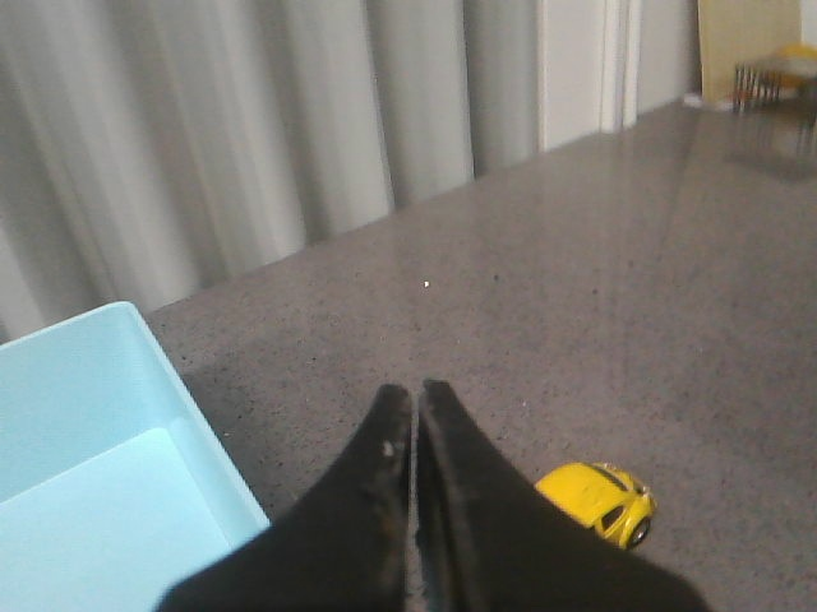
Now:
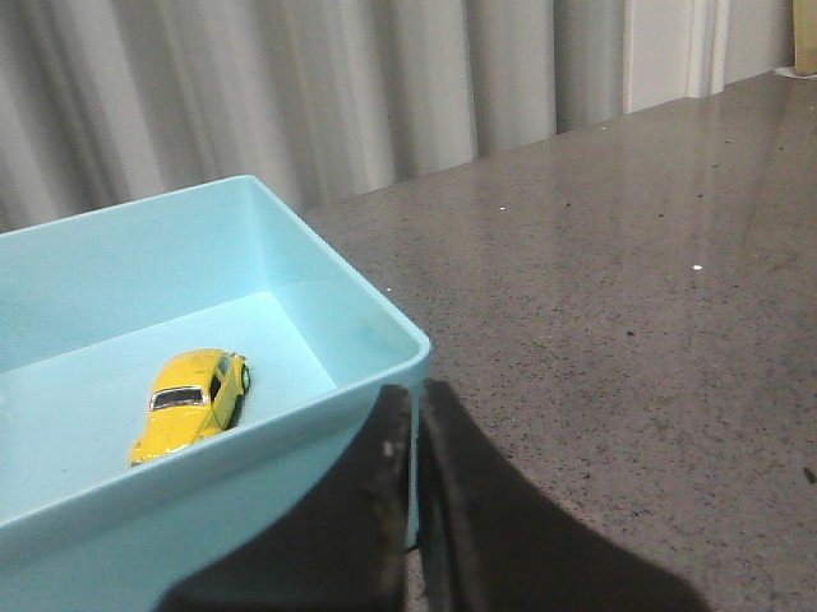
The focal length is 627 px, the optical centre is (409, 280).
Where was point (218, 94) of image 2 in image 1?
[89, 169]
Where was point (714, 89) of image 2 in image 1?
[626, 121]
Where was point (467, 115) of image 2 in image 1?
[381, 167]
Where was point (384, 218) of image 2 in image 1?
[297, 301]
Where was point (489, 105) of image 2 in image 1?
[403, 150]
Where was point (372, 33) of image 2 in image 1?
[269, 90]
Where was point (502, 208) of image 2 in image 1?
[426, 283]
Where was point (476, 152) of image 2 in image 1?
[393, 203]
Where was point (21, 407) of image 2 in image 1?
out of view
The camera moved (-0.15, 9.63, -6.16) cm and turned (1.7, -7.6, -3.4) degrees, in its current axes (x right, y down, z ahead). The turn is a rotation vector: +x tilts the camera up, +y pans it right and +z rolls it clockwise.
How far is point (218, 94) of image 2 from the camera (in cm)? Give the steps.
Match in image 1: (89, 169)
Lens distortion: small
Corrected for the turn = (89, 169) rotated by (-1.7, 7.6, 3.4) degrees = (195, 178)
Disparity in y = 178 - 94 = 84 px
Pixels from centre = 178 - 280 = -102 px
Depth = (focal length * move down - pixels from centre * move ahead) / disparity = (627 * 9.63 - (-102) * (-6.16)) / 84 = (6038.01 - 628.32) / 84 = 5409.69 / 84 = 64.4 cm
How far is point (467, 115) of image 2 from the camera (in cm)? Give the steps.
Match in image 1: (381, 167)
Lens distortion: small
Corrected for the turn = (381, 167) rotated by (-1.7, 7.6, 3.4) degrees = (470, 187)
Disparity in y = 187 - 115 = 72 px
Pixels from centre = 187 - 280 = -93 px
Depth = (focal length * move down - pixels from centre * move ahead) / disparity = (627 * 9.63 - (-93) * (-6.16)) / 72 = (6038.01 - 572.88) / 72 = 5465.13 / 72 = 75.9 cm
